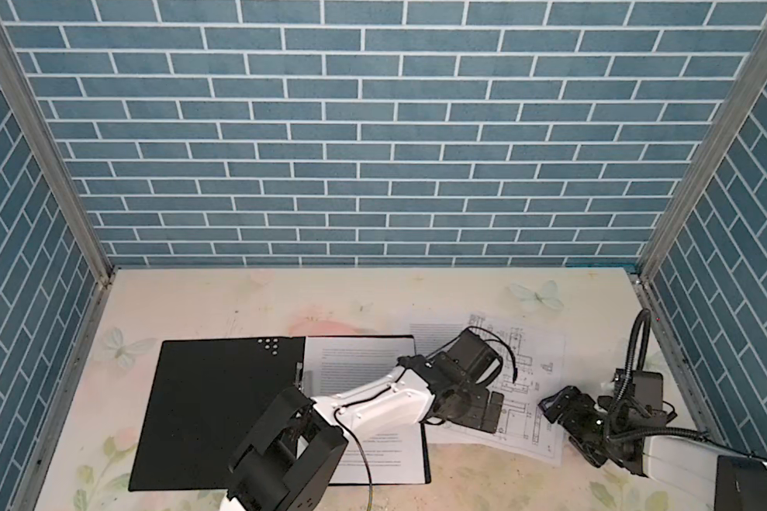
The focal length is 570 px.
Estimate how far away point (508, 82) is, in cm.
95.5
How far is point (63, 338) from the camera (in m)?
1.12
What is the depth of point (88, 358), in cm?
109.3
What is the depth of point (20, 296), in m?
0.97
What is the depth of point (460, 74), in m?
0.94
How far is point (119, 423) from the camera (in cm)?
99.8
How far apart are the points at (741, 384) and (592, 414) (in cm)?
32.4
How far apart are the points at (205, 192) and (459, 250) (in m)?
0.55
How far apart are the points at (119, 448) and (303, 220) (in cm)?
55.8
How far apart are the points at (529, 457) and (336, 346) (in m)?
0.40
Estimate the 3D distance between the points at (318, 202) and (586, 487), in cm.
71.4
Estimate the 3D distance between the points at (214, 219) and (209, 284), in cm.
14.0
